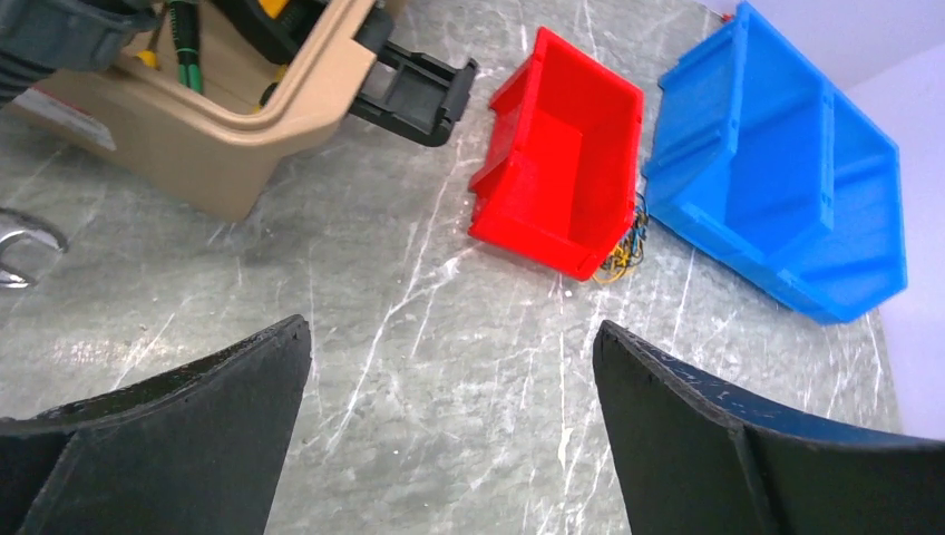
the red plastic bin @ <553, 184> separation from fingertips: 34.2 cm.
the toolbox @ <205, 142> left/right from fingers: Left by 9.2 cm.
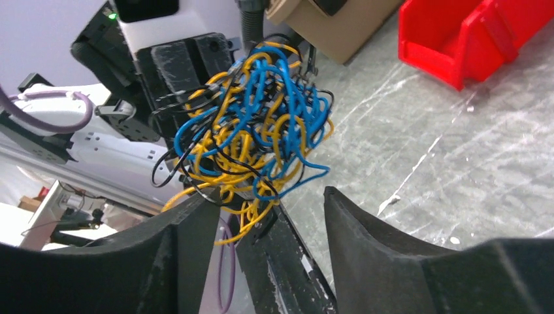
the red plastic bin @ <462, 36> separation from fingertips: 24.8 cm.
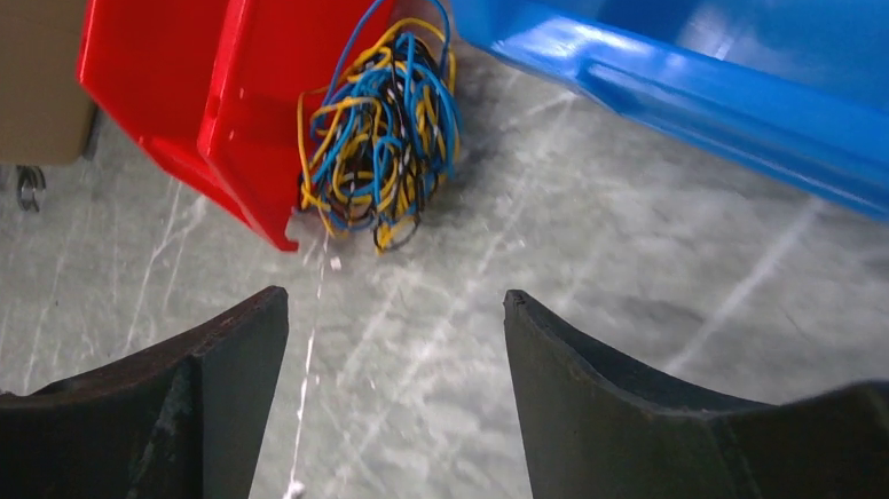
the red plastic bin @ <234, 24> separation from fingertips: 10.6 cm.
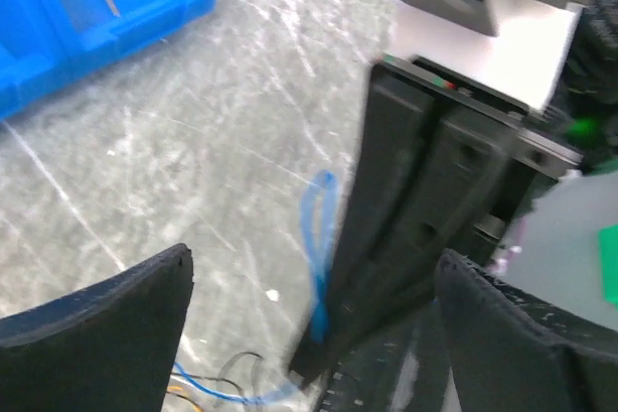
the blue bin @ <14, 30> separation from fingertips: 31.5 cm.
